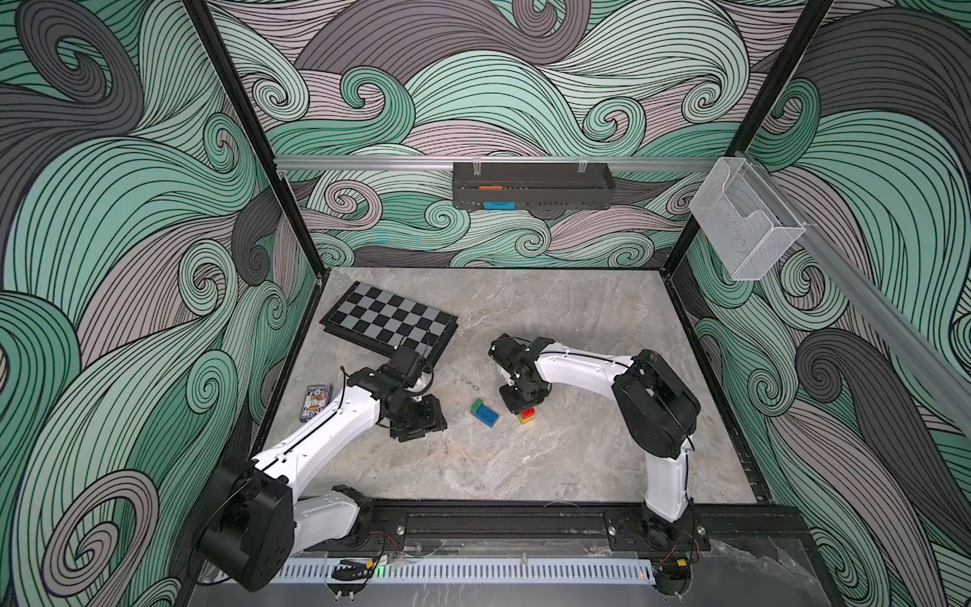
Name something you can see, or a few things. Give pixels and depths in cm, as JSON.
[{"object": "white slotted cable duct", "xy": [599, 570], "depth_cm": 71.1}, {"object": "black grey chessboard", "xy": [396, 327], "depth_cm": 103.5}, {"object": "black base rail", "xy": [407, 528], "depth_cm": 75.6}]
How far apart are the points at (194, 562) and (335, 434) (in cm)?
53.8
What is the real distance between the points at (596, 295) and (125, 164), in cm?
112.7
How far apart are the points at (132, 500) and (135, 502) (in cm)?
1.2
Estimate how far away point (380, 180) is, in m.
1.036
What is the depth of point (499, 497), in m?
0.795
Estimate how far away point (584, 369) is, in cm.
58.8
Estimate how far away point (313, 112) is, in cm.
89.3
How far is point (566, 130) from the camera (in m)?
0.924
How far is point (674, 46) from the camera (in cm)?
79.0
